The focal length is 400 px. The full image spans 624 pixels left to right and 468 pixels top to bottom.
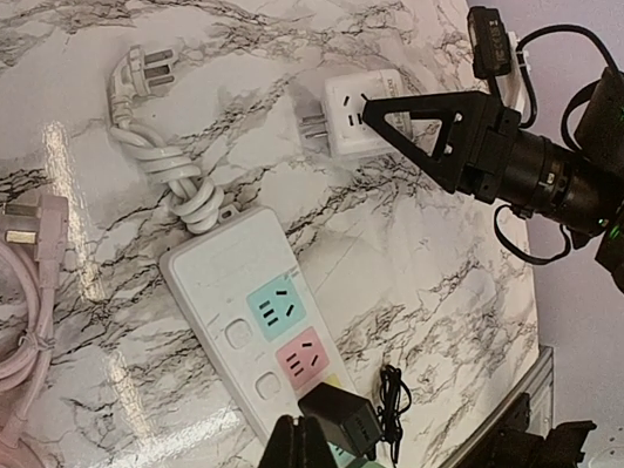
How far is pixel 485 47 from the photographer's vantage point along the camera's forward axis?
0.793 feet

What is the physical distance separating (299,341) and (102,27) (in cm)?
25.2

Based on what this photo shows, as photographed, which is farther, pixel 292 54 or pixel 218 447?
pixel 292 54

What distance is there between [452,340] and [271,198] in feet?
0.854

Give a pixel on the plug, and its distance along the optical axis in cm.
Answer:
(340,415), 22.1 cm

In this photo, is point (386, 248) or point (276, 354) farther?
point (386, 248)

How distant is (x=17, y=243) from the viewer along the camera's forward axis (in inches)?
6.80

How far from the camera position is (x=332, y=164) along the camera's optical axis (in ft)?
1.052

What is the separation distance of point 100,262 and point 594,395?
0.738 m

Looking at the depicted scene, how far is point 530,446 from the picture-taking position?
15.97 inches

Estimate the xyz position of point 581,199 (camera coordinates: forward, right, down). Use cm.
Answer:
(23.8, 19.3, -2.3)

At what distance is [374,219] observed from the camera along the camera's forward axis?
34.4 centimetres

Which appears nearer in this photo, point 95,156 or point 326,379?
point 95,156

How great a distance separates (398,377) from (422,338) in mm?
61

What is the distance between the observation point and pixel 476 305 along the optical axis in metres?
0.436

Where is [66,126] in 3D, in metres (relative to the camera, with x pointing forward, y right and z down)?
(0.204, -0.150, -0.066)

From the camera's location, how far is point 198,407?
0.243 meters

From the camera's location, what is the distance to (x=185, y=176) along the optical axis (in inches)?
8.63
